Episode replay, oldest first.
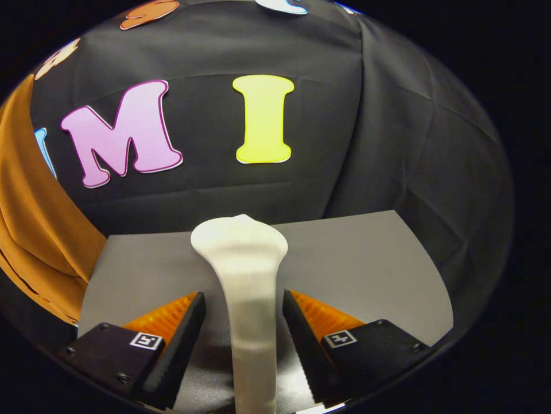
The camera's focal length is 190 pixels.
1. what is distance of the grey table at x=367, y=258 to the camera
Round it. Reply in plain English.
The grey table at x=367, y=258 has a depth from the camera of 20 cm.
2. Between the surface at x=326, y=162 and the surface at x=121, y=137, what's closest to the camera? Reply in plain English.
Between the surface at x=326, y=162 and the surface at x=121, y=137, the one more in the foreground is the surface at x=121, y=137.
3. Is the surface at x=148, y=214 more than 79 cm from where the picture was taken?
Nope.
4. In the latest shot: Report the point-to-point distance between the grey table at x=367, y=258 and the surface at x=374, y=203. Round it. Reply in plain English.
A string stretched from the grey table at x=367, y=258 to the surface at x=374, y=203 would measure 54 cm.
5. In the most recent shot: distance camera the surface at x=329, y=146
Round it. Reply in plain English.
The distance between the lens and the surface at x=329, y=146 is 61 cm.
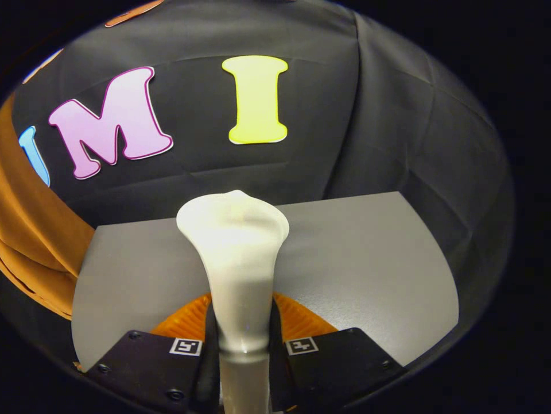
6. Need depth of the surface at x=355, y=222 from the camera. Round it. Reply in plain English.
The scene depth at the surface at x=355, y=222 is 21 cm.
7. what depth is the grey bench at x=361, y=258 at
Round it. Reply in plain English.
The grey bench at x=361, y=258 has a depth from the camera of 17 cm.
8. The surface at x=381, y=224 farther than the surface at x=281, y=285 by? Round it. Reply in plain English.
Compared with the surface at x=281, y=285, the surface at x=381, y=224 is farther from the lens by 6 cm.
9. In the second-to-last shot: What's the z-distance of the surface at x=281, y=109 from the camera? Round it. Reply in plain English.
The camera's distance to the surface at x=281, y=109 comes out to 48 cm.
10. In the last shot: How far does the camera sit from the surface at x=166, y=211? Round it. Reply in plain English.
The depth of the surface at x=166, y=211 is 58 cm.
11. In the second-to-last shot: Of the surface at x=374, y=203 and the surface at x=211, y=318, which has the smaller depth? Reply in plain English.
Checking the surface at x=374, y=203 against the surface at x=211, y=318, the one with less depth is the surface at x=211, y=318.
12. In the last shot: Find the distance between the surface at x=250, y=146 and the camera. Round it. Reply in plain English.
The surface at x=250, y=146 sits 53 cm from the camera.
